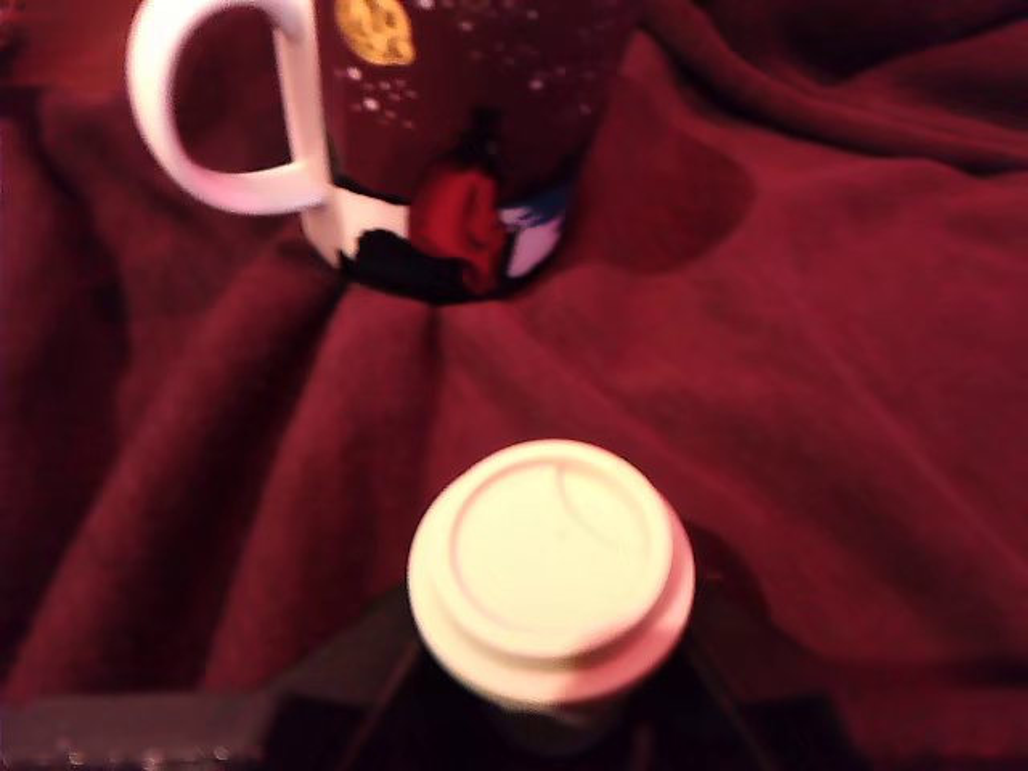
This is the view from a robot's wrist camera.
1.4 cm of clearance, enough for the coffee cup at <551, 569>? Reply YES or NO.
NO
